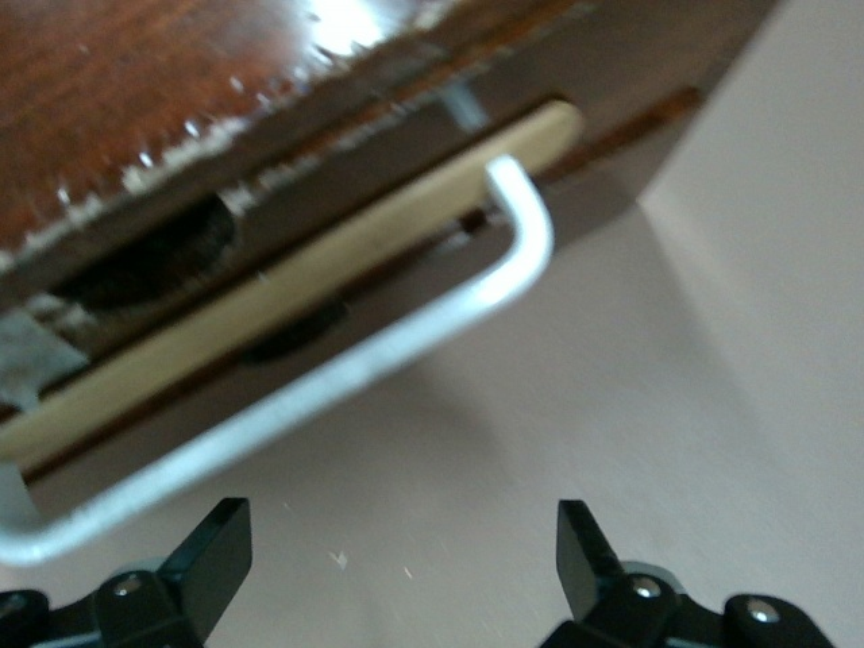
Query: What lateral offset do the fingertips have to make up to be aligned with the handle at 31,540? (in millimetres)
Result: left by 88
